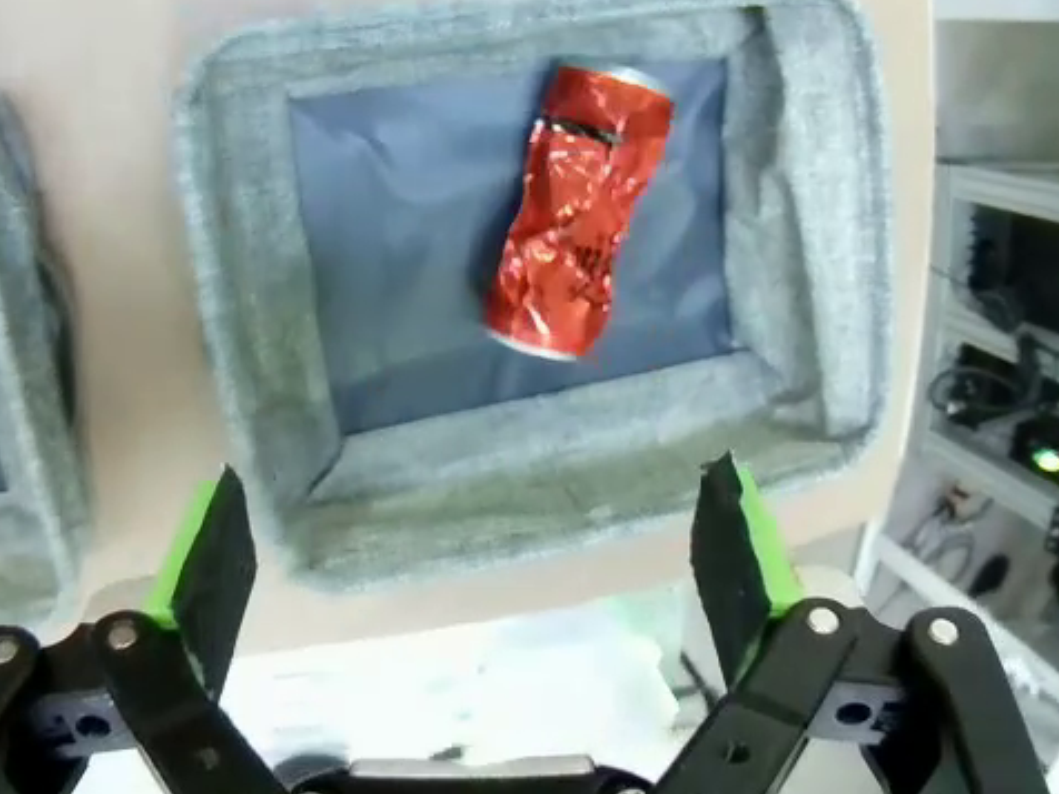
How long is the crushed red can in actual size, in mm? No need to be exact. Number only.
=> 123
Does a 100 mm opening suffice to grasp the crushed red can across its width?
=> Yes.
i need the depth for the crushed red can
Measure in mm. No need to be exact. Number only.
=> 333
